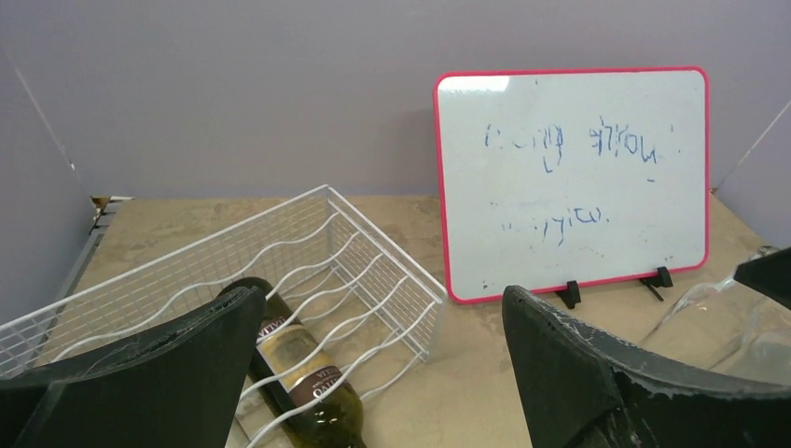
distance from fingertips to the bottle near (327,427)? 27.1 centimetres
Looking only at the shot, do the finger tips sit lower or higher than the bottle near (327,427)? higher
